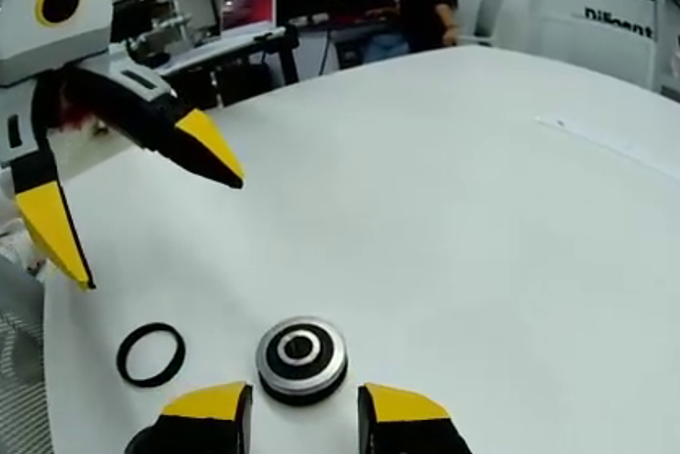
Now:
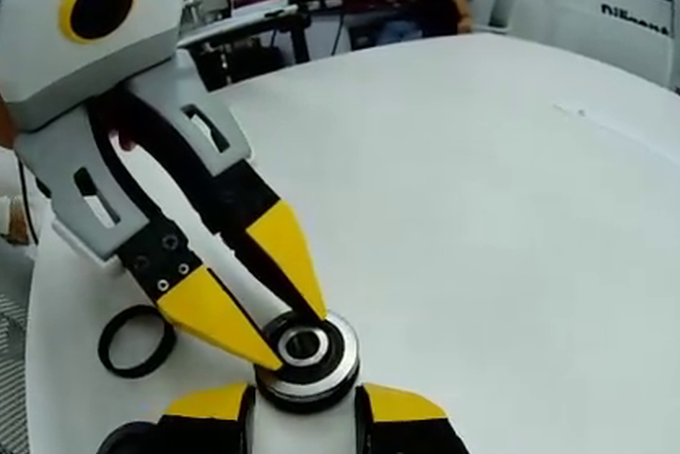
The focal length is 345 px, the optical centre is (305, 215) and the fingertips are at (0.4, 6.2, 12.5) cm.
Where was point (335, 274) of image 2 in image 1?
[328, 283]
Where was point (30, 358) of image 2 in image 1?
[49, 375]
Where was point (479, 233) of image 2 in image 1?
[462, 243]
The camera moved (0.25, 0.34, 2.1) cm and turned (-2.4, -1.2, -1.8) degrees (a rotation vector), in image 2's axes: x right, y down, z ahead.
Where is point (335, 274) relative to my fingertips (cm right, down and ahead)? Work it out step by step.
In image 1: (328, 283)
Lens distortion: small
Without the rotation = (328, 283) rotated by (2.4, 1.2, 1.8) degrees = (333, 269)
Shift in y = 269 - 274 = -5 px, too small to triangulate
Depth ≈ 18.2 cm
Right of the camera = (x - centre x) * depth / focal length = (335 - 305) * 18.2 / 345 = 1.6 cm
Down from the camera = (y - centre y) * depth / focal length = (274 - 215) * 18.2 / 345 = 3.1 cm
From the fingertips = (right, down, depth) - fingertips = (1.6, 3.1, 18.2) - (0.4, 6.2, 12.5) = (1.2, -3.1, 5.7) cm
If I closed now, would that point be between the fingertips? no
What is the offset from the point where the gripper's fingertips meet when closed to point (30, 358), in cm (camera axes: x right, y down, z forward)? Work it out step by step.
In image 1: (49, 375)
Lens distortion: too large to triangulate
Depth ≈ 15.1 cm
Right of the camera ≈ -17.2 cm
Down from the camera ≈ 9.0 cm
From the fingertips = (right, down, depth) - fingertips = (-17.2, 9.0, 15.1) - (0.4, 6.2, 12.5) = (-17.6, 2.8, 2.6) cm
If I closed now, would that point be between the fingertips? no
